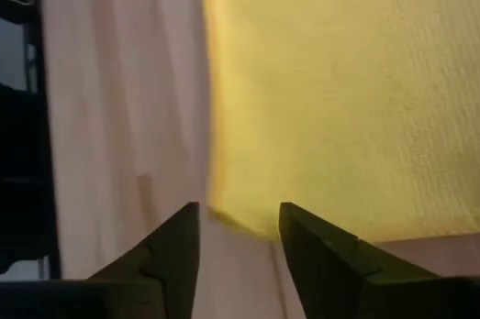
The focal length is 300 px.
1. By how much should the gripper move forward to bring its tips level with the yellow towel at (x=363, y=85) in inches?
1.3
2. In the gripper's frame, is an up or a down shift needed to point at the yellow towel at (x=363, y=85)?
up
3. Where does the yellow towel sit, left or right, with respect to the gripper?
right
